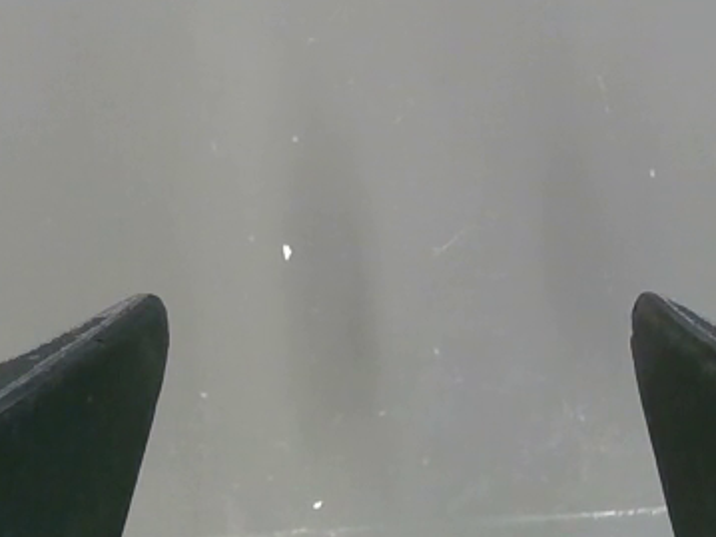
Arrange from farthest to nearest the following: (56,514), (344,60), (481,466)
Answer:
(344,60), (481,466), (56,514)

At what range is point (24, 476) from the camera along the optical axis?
99 millimetres

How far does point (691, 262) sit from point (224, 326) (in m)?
0.208

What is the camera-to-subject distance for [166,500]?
0.338m

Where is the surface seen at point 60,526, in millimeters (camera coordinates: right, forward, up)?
(-39, 110, -34)

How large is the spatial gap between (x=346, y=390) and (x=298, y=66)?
149mm

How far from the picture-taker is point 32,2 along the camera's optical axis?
0.374 metres

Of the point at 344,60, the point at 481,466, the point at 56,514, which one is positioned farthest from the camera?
the point at 344,60

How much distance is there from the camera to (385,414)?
33.8cm

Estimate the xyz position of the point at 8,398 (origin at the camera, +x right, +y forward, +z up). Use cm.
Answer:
(-4.1, 9.7, -1.5)

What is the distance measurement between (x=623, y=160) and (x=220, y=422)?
0.695 ft

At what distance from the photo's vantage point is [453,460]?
0.334 m

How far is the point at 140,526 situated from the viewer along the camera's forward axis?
33.7 cm

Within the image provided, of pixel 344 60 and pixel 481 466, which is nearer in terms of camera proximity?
pixel 481 466

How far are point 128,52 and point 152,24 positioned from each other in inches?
0.69

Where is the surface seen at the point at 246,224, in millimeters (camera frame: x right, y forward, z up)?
(-49, 353, 20)

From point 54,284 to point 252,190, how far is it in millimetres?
95

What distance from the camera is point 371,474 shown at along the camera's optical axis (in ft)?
1.099

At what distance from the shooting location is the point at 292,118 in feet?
1.177

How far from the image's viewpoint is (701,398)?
0.372 feet

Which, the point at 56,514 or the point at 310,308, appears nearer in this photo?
the point at 56,514

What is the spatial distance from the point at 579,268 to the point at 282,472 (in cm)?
15.4
